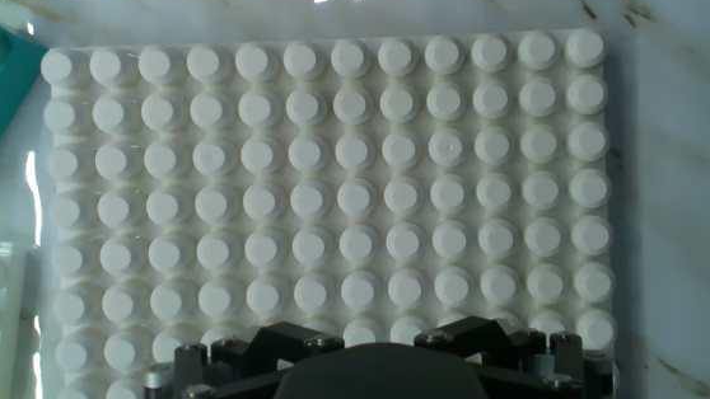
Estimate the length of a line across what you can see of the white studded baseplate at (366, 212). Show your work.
Actual span: about 36.7 cm
Edges: (56, 225), (605, 203)
Span in the image = sqrt((605 - 56)^2 + (225 - 203)^2) = 549 px
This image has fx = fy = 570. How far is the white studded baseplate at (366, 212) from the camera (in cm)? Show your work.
Distance = focal length * actual span / span in the image = 570 * 36.7 / 549 = 38.1 cm
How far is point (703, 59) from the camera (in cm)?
43.4
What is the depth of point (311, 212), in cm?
38.8
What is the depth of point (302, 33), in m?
0.42
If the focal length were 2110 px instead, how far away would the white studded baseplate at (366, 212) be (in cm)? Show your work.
Distance = focal length * actual span / span in the image = 2110 * 36.7 / 549 = 141.1 cm
